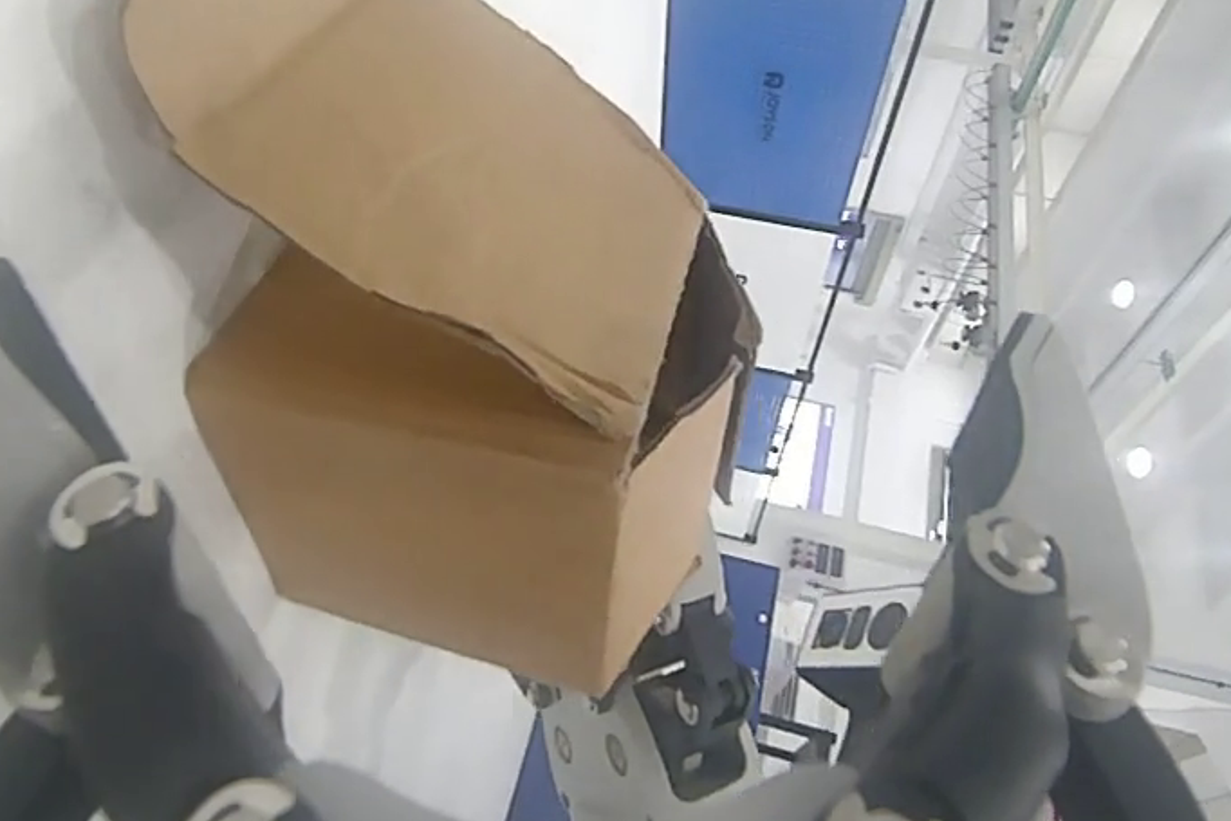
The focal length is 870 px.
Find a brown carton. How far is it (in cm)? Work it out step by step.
Pixel: (473, 406)
Opposite edges: (195, 414), (676, 170)
Span in pixels = sqrt((676 - 195)^2 + (414 - 170)^2) = 539 px
Real span: about 9.8 cm
Distance from the camera = focal length * real span / span in pixels = 870 * 9.8 / 539 = 15.8 cm
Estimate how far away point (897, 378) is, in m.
6.839
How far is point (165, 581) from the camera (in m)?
0.076
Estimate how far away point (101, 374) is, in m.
0.131
